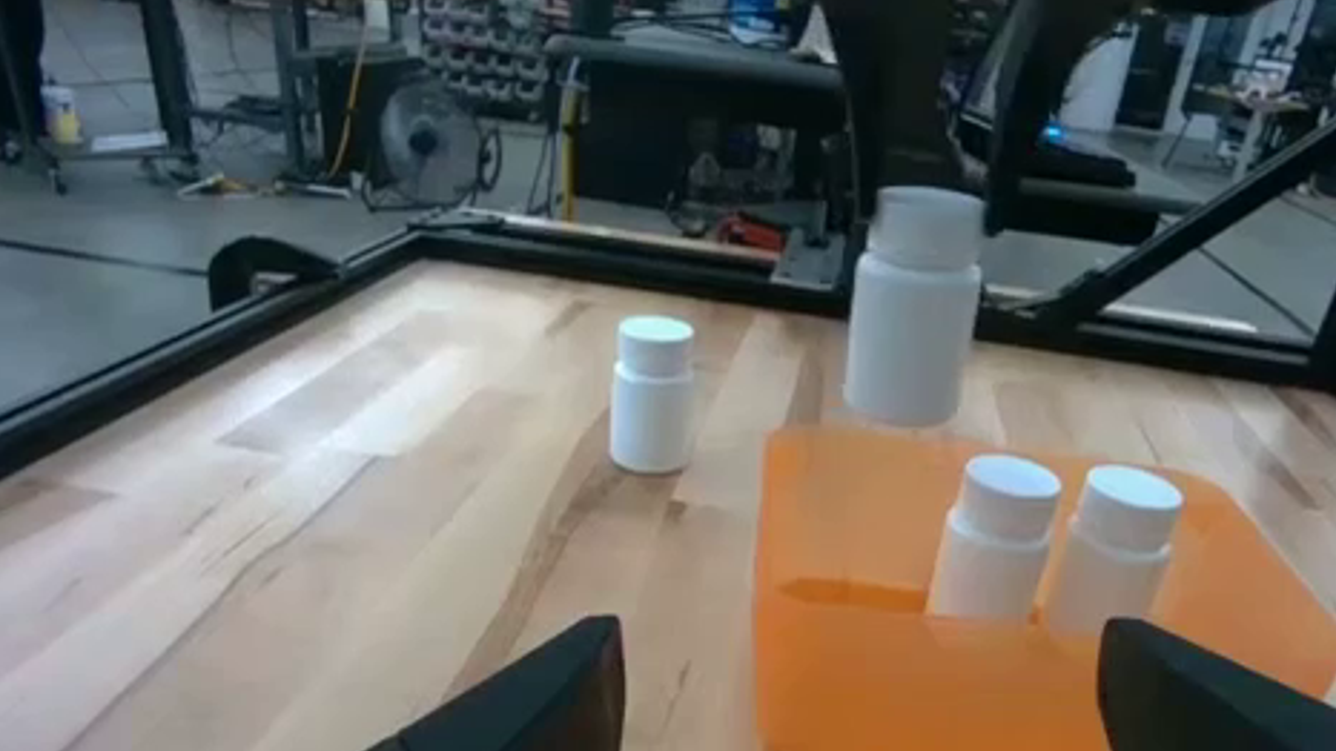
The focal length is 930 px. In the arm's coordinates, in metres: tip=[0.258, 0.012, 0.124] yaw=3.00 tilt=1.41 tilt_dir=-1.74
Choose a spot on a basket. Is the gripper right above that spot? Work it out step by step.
Basket: at (1007, 646)
Spot straight below the gripper: below the picture
Offset right in the picture ≈ 0.068 m
Offset up in the picture ≈ 0.130 m
Picture right, in the arm's axes = (cos(yaw), sin(yaw)) = (cos(3.00), sin(3.00)) = (-0.990, 0.141)
Picture up, in the arm's axes = (-sin(yaw), cos(yaw)) = (-0.141, -0.990)
Move = offset right × picture right + offset up × picture up = 0.068 × (-0.990, 0.141) + 0.130 × (-0.141, -0.990) = (-0.086, -0.119) m
Target = tip + move = (0.258, 0.012) + (-0.086, -0.119) = (0.172, -0.107) m
Length of the move = √((-0.086)² + (-0.119)²) = 0.147 m
Lined up (within 0.02 m)? 0.147 ≥ 0.02, so no
